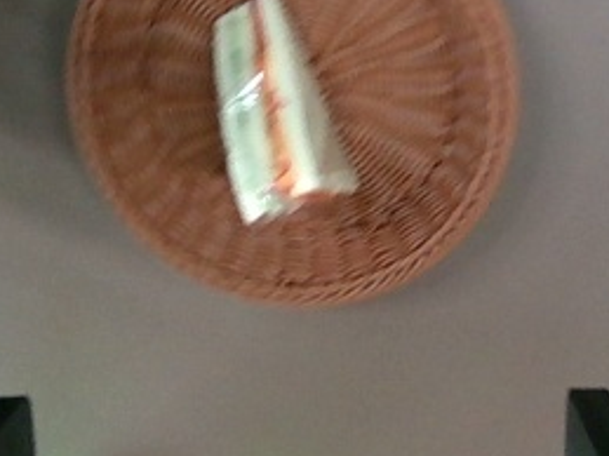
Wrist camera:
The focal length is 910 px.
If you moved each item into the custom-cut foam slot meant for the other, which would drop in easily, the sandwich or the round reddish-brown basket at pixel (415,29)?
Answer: the sandwich
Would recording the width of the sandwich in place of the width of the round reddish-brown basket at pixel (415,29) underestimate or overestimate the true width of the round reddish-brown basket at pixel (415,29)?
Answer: underestimate
